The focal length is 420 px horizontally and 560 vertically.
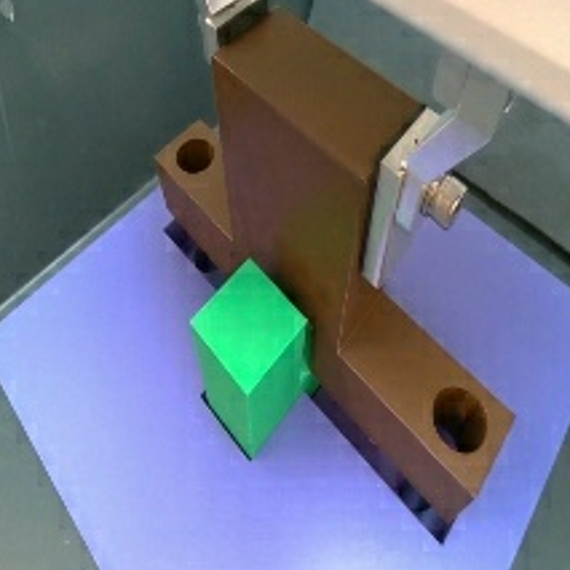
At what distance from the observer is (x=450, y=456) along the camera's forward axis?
148mm

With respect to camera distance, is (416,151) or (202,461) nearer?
(416,151)

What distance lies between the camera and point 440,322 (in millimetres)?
215

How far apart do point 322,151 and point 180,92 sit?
0.832ft

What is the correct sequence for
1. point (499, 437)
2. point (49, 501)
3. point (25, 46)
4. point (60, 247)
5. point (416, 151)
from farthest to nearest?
point (60, 247) → point (25, 46) → point (49, 501) → point (499, 437) → point (416, 151)

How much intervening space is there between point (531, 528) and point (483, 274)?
0.105 m

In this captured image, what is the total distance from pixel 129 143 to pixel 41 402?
0.171 m

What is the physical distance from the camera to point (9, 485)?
0.750ft

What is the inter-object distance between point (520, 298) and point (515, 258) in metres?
0.021

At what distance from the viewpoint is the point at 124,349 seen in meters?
0.207

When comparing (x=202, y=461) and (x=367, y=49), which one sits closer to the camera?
(x=202, y=461)

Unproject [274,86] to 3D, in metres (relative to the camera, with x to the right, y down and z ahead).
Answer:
(-0.003, -0.044, 0.122)

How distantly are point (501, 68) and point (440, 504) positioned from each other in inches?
5.33

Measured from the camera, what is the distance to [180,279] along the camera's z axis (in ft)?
0.738

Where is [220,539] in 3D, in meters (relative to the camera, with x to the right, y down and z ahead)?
(-0.026, 0.077, 0.170)

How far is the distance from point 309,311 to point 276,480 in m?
0.058

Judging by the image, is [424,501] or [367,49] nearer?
[424,501]

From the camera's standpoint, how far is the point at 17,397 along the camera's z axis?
0.638 feet

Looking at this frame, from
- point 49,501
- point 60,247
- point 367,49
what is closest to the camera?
point 49,501

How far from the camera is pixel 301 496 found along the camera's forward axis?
0.177 metres

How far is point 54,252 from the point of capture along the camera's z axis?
11.65 inches

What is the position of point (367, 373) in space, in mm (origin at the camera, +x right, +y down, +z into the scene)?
(32, 26, 162)

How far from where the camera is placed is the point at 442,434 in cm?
18.4
